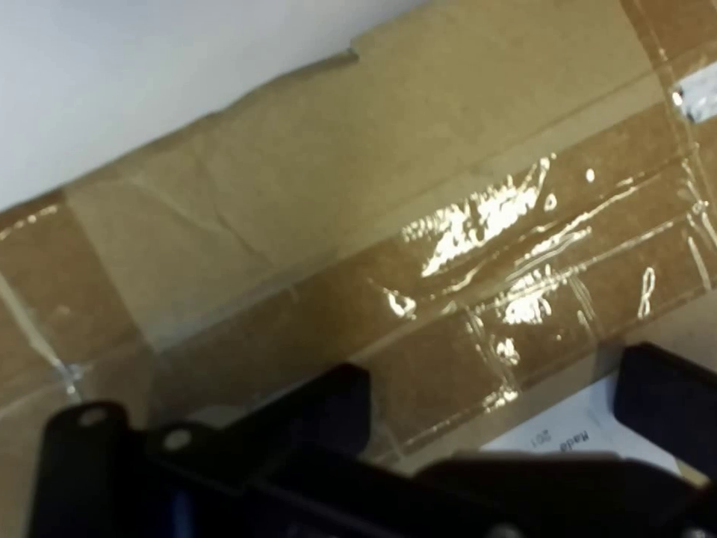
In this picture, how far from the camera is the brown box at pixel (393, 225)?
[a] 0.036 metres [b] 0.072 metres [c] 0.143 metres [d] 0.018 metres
c
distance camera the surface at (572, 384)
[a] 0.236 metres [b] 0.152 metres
b
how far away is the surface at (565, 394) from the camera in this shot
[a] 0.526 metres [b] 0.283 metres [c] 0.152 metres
c
